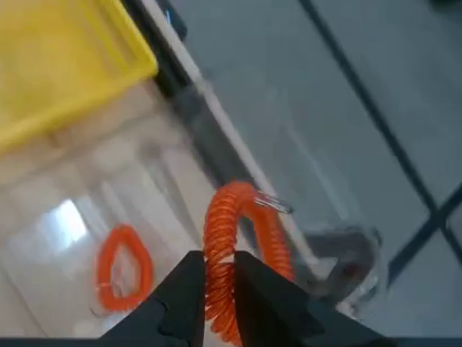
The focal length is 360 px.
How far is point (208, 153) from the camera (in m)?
0.302
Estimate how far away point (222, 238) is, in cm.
11.3
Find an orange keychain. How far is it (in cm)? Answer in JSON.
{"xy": [122, 236], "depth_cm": 26.3}
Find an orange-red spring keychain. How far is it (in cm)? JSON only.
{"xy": [238, 200], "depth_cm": 12.9}
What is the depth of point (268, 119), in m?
0.338
